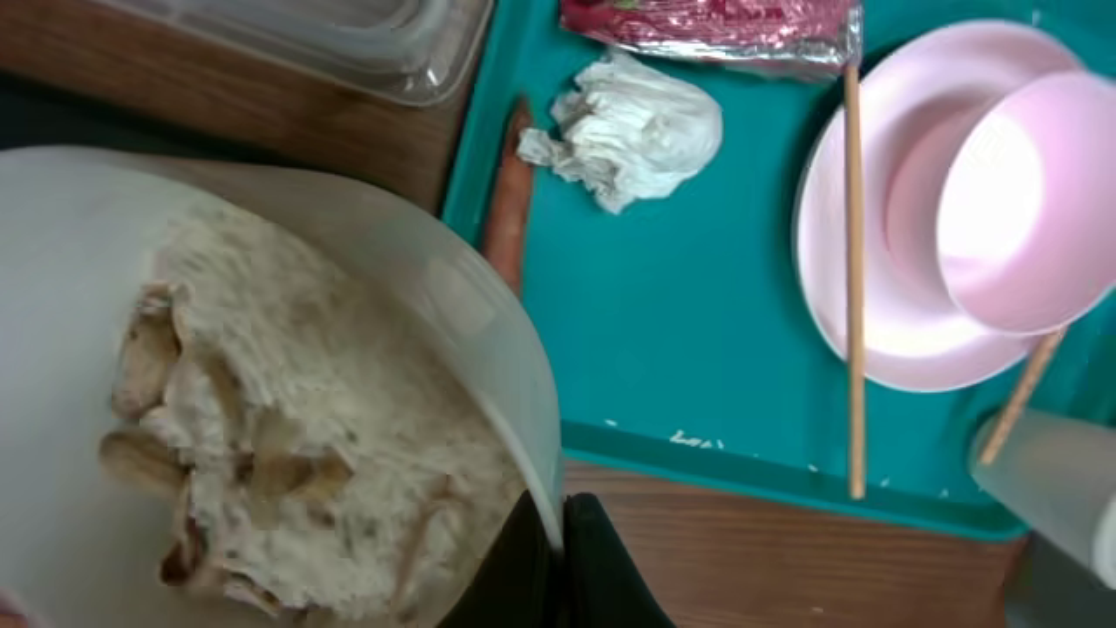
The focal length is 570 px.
To grasp the white tissue, the gripper must open about 6.7 centimetres.
Taking depth into account, the chopstick at column 1043, row 351 and the pinkish plate at column 963, row 67 are 15.9 centimetres apart.
Taking depth into account, the white tissue at column 637, row 119 and the teal tray at column 684, row 342 are 12.0 centimetres apart.
